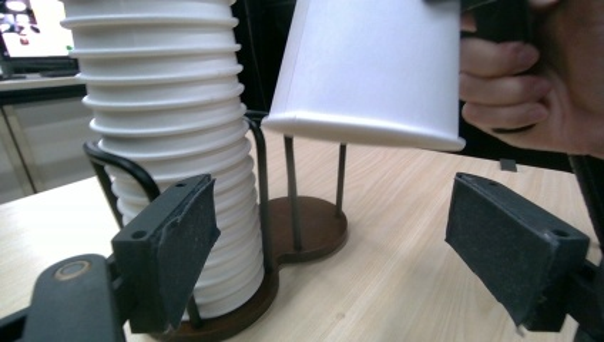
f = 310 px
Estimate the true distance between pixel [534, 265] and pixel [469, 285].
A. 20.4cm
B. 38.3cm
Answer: A
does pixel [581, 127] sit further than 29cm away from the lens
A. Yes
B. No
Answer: B
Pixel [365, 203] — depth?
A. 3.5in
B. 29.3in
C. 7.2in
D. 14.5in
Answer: D
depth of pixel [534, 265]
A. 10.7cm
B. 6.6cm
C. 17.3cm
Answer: B
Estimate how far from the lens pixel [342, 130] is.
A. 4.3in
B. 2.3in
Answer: A
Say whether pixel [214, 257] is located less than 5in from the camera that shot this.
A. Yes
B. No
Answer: B
